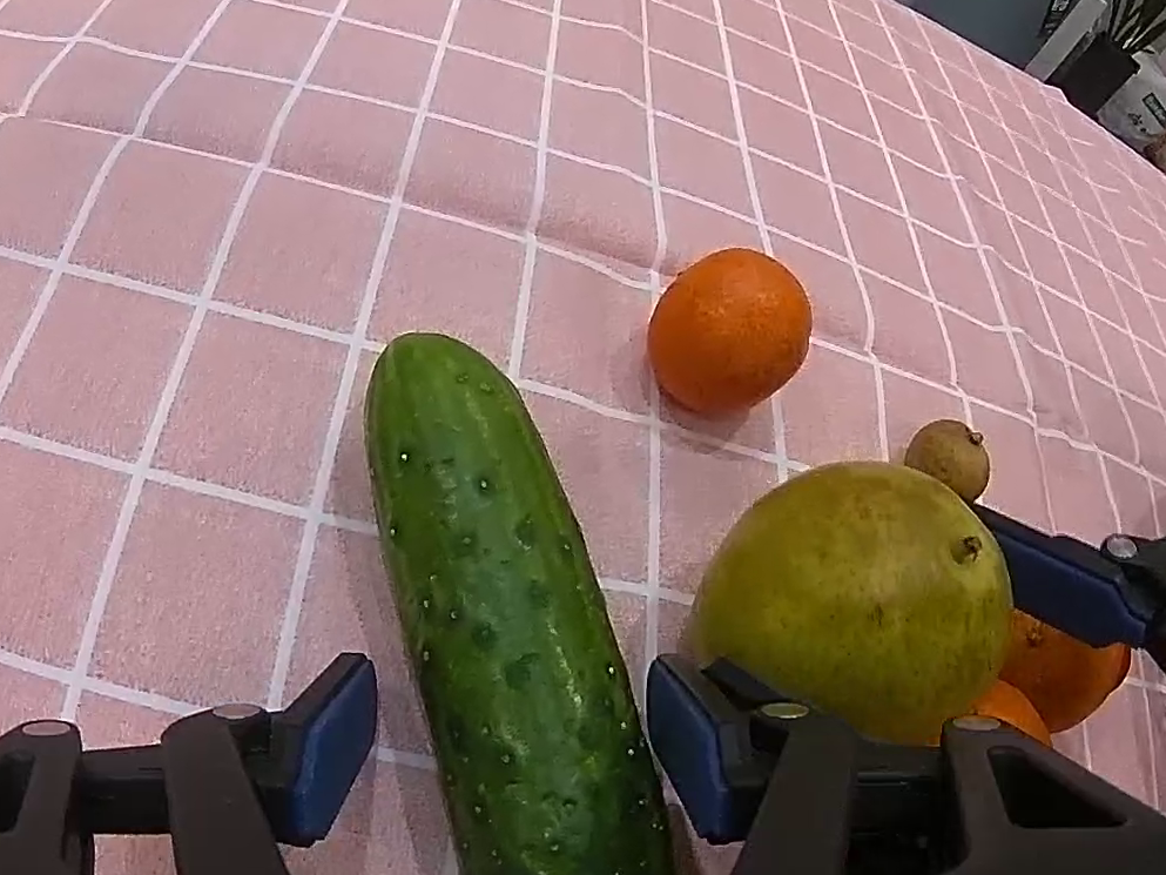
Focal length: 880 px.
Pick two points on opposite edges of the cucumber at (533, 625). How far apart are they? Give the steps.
True size ≈ 3.6 cm
Endpoints: (409, 657), (605, 607)
Apparent size = √((605 - 409)² + (657 - 607)²) = 202 px
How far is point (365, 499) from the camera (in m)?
0.186
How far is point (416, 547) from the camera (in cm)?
15.5
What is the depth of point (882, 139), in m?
0.343
